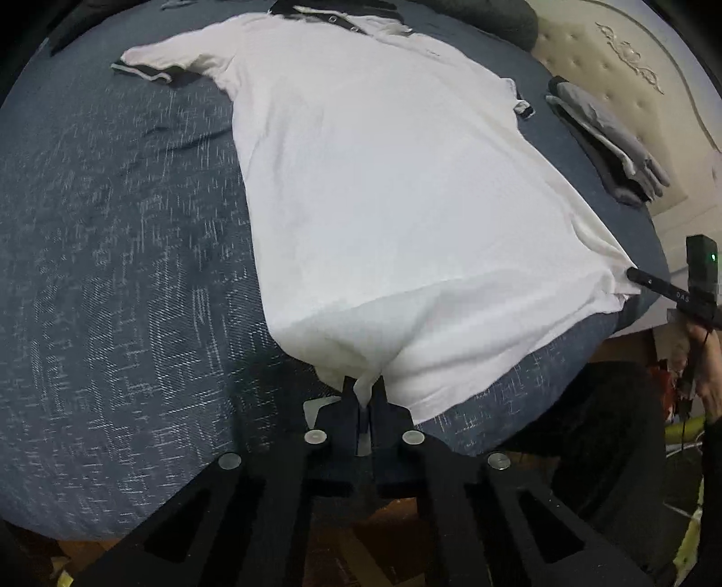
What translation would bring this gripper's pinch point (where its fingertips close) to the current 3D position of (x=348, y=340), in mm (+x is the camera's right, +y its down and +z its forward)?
(-6, -18, 11)

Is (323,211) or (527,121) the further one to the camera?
(527,121)

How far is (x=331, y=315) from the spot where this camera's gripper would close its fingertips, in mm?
38

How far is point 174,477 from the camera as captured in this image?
0.10 m

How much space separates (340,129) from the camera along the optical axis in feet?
0.63

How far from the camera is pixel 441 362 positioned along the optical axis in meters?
0.15

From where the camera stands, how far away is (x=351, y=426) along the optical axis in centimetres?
8.7

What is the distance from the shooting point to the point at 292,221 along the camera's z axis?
6.31 inches

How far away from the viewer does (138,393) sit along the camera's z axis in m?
0.11

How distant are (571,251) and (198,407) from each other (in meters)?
0.34

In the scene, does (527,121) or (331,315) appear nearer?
(331,315)

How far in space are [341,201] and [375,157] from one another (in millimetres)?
55

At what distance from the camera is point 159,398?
4.34 inches

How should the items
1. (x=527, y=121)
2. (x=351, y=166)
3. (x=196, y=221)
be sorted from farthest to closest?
(x=527, y=121)
(x=351, y=166)
(x=196, y=221)

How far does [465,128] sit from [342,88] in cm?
13.6

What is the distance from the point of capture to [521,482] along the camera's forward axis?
5.4 centimetres

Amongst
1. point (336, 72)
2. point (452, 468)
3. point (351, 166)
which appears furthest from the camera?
point (336, 72)

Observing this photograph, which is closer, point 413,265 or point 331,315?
point 331,315

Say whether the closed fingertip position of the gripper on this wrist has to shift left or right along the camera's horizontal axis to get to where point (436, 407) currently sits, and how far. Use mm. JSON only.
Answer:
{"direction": "right", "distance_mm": 45}

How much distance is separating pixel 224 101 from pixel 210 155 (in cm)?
7.8

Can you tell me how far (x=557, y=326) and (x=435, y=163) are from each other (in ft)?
0.58

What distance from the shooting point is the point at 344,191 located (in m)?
0.18

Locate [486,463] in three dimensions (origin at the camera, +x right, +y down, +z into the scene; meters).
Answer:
(0.035, 0.043, 0.063)

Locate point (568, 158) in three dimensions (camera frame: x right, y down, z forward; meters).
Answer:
(0.411, -0.295, 0.368)

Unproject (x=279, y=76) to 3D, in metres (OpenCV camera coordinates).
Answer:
(-0.079, -0.226, 0.190)

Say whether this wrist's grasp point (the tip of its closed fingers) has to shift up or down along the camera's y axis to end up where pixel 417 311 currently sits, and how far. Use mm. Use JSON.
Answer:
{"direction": "up", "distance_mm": 33}

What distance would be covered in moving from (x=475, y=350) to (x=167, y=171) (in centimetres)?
24.3
